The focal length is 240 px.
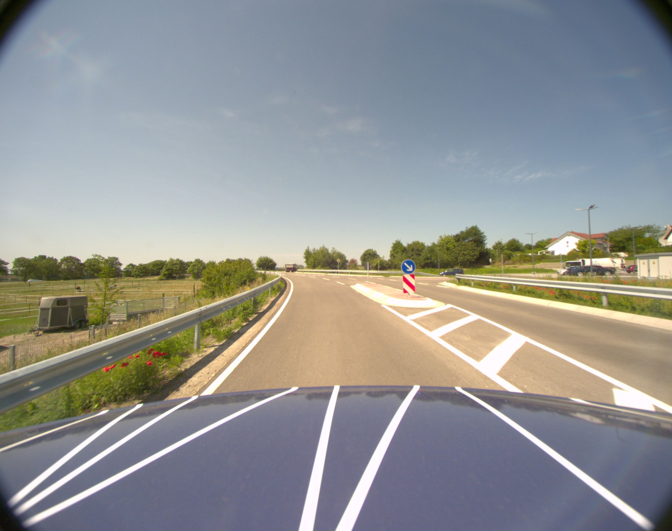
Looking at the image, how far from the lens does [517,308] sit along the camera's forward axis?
28.8 feet

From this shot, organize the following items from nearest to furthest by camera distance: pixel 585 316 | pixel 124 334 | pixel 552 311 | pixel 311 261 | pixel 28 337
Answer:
pixel 585 316, pixel 552 311, pixel 124 334, pixel 28 337, pixel 311 261

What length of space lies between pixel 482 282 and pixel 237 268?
81.1 feet

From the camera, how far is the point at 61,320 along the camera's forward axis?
18.3 meters

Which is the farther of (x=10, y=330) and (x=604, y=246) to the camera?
(x=604, y=246)

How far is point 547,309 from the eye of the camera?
29.0ft

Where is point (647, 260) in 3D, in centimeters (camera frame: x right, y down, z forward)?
(2360, -61, 1797)

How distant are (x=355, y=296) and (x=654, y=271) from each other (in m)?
23.0

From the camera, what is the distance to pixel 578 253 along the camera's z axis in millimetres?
71583

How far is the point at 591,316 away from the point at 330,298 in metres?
9.39

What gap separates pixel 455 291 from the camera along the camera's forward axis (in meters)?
14.9

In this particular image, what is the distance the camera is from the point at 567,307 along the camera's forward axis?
8.35m

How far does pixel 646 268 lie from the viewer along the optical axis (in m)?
18.0

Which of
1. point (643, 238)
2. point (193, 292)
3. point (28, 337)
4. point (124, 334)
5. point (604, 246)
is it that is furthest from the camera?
point (604, 246)

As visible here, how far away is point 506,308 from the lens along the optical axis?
8.80 metres

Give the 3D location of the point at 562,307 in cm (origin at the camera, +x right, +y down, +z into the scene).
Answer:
(810, 141, 849)

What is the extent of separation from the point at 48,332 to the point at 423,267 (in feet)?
248

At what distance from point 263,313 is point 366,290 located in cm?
638

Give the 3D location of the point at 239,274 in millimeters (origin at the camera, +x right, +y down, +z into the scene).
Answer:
(-11270, 712, 27209)

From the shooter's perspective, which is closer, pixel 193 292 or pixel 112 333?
pixel 112 333

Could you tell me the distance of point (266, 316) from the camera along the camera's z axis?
803cm

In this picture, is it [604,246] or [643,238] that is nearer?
[643,238]

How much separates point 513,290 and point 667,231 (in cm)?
11104
